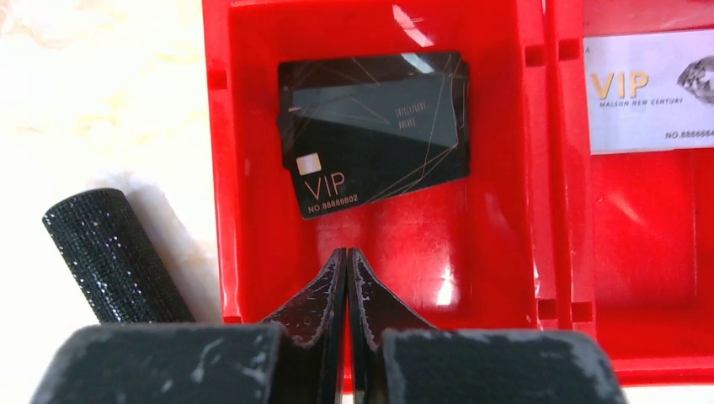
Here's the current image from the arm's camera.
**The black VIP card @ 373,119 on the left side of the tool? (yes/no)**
No

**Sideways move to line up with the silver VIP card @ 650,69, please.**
5.6 in to the right

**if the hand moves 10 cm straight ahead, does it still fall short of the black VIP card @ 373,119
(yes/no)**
No

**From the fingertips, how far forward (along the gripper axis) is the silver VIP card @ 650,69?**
3.0 in

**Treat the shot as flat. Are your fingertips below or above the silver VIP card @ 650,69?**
Below

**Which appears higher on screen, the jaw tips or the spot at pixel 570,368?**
The jaw tips

